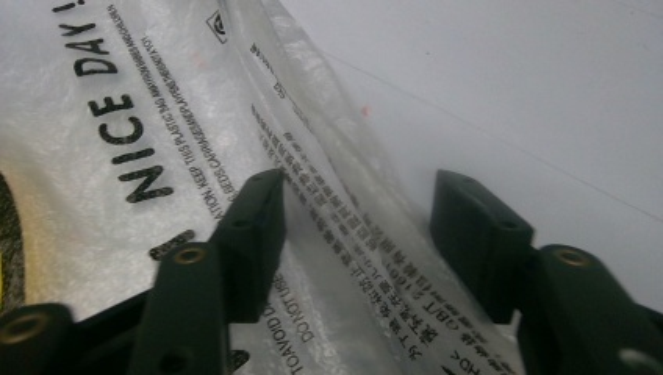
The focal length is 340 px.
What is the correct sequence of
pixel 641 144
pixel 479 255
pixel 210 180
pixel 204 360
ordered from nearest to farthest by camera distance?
pixel 204 360 → pixel 479 255 → pixel 210 180 → pixel 641 144

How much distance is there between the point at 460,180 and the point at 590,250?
5.3cm

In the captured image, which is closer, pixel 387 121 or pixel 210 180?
pixel 210 180

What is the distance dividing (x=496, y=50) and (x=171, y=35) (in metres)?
0.14

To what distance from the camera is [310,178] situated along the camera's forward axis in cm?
9.5

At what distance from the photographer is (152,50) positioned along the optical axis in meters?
0.14

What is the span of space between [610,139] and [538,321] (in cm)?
9.4

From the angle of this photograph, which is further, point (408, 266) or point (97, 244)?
point (97, 244)

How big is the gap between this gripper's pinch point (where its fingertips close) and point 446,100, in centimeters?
5.4

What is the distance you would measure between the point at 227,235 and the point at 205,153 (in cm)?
4.4

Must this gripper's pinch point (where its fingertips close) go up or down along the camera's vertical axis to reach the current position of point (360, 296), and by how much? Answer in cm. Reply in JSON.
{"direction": "down", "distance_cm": 2.0}

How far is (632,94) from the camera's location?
0.13 m

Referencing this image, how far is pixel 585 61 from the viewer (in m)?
0.14

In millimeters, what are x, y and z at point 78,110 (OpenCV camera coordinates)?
(-95, -29, 127)

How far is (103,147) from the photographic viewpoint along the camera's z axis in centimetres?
12.1

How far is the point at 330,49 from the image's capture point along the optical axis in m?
0.14

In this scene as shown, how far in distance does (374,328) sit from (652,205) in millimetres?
104

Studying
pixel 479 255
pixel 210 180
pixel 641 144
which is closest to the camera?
pixel 479 255

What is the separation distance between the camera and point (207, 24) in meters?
0.14

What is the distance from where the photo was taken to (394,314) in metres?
0.08

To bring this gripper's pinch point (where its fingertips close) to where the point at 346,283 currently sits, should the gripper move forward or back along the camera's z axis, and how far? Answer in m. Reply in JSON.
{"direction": "back", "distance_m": 0.029}

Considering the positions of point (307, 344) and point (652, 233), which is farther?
point (652, 233)

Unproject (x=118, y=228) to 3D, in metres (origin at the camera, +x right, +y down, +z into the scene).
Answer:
(-0.062, 0.012, 0.099)

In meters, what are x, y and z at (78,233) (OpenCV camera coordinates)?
(-0.081, 0.015, 0.108)

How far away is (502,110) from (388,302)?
8.8cm

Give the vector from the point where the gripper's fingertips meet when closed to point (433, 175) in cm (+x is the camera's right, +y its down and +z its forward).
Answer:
(2.6, -1.0, 0.2)

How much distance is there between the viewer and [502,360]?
2.91 inches
